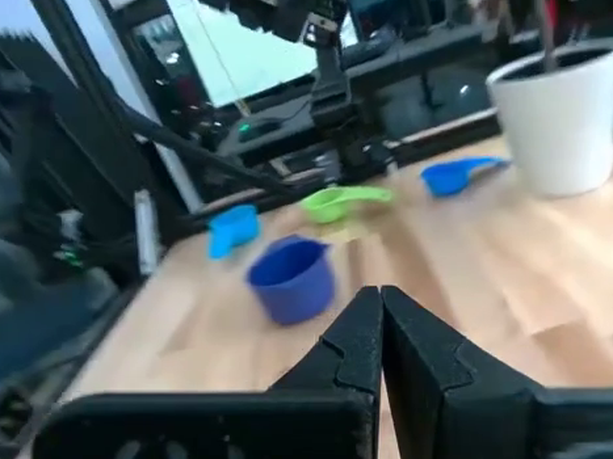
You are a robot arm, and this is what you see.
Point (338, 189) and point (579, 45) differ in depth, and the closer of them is point (579, 45).
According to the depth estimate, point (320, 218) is 0.620 meters from the camera.
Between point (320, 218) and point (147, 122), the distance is 0.344 meters.
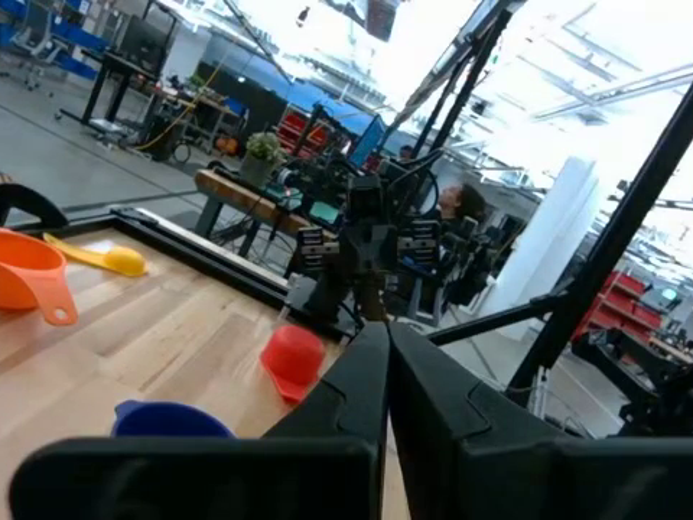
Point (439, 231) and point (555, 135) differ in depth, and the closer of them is point (439, 231).
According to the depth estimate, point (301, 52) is 5.090 meters from the camera.
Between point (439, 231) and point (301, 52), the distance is 5.021 meters.
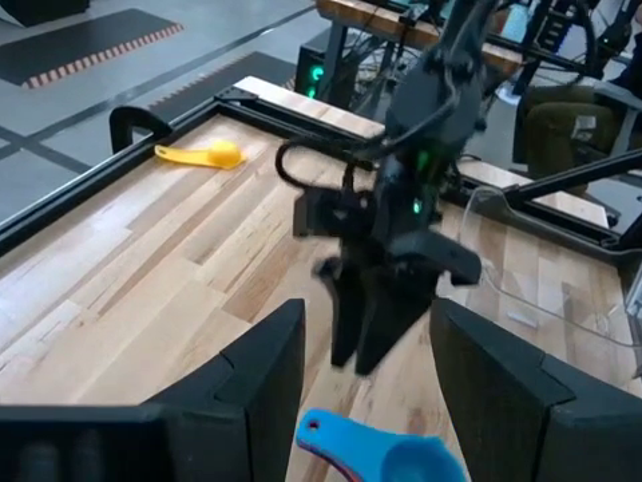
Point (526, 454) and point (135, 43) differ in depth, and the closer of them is point (526, 454).
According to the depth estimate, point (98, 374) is 0.401 meters from the camera.
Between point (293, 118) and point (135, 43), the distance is 2.883 meters.
